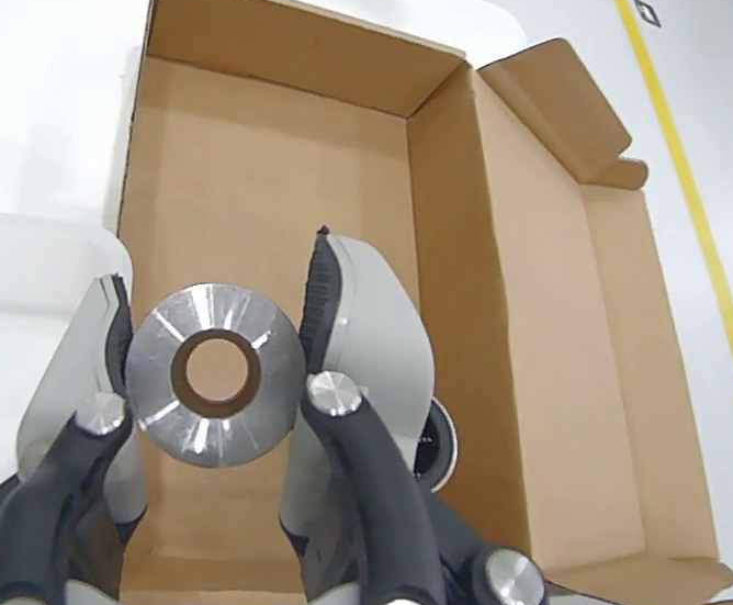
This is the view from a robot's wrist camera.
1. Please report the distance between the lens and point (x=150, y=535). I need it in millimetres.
~249 mm
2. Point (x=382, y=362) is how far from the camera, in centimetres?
~10.3 cm
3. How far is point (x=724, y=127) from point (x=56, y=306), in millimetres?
~2535 mm
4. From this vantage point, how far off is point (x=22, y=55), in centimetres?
~28.2 cm
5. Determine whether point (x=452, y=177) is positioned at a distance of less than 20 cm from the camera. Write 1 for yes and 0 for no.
0
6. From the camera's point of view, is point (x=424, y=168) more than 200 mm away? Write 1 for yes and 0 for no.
1
